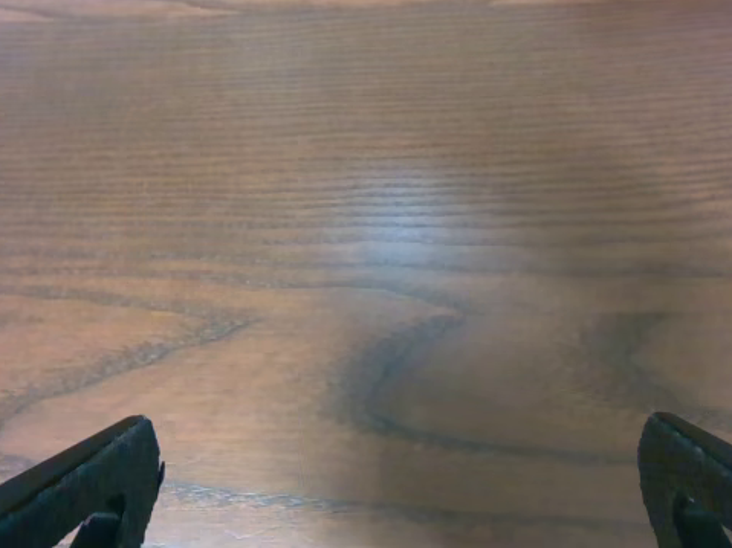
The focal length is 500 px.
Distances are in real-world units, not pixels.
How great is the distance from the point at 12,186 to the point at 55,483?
8.45 inches

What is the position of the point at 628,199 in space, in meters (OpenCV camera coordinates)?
(0.114, -0.033, 0.208)

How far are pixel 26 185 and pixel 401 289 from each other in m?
0.181

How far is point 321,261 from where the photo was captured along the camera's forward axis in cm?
20.7

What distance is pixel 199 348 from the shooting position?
0.195m

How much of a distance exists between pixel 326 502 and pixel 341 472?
0.011m

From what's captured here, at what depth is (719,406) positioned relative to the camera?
6.68 inches

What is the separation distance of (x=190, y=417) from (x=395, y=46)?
0.202 metres

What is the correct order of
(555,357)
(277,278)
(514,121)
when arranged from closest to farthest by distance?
(555,357) → (277,278) → (514,121)

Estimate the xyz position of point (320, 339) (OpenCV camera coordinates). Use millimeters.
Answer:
(-17, 25, 193)

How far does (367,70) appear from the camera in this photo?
251 millimetres

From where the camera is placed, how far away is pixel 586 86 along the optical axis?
0.236 m

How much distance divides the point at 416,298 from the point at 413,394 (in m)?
0.038

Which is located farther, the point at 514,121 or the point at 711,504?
the point at 514,121

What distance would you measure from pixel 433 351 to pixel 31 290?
0.549ft

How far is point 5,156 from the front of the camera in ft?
0.799

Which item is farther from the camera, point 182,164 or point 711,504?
point 182,164

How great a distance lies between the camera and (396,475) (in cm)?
17.0

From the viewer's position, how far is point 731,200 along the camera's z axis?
0.204 metres

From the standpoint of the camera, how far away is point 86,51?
0.271 metres

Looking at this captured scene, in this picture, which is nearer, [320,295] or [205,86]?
[320,295]

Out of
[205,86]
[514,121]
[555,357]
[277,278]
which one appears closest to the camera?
[555,357]

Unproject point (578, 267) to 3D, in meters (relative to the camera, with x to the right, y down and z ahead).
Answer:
(0.086, -0.003, 0.197)
